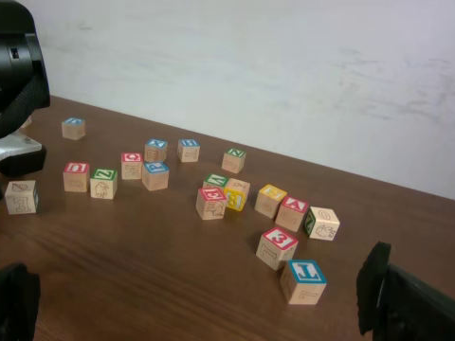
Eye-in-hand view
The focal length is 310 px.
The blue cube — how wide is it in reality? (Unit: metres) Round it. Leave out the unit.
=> 0.04
